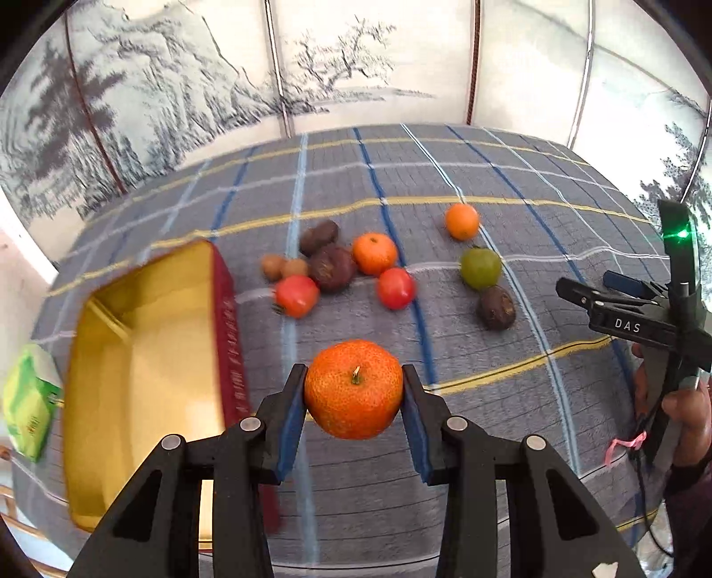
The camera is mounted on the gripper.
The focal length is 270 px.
point (341,503) z-depth (millimeters): 132
measured depth of point (381,304) (millimeters): 221
nearer to lens (point (508,404) / point (397,504)): point (397,504)
depth diff point (195,151) - point (293,186) (millimeters): 185
point (362,360) camera distance (millimeters): 101
distance between point (341,503) and point (508,404) (millimeters): 132
point (362,360) ↔ point (381,304) distance (millimeters): 123
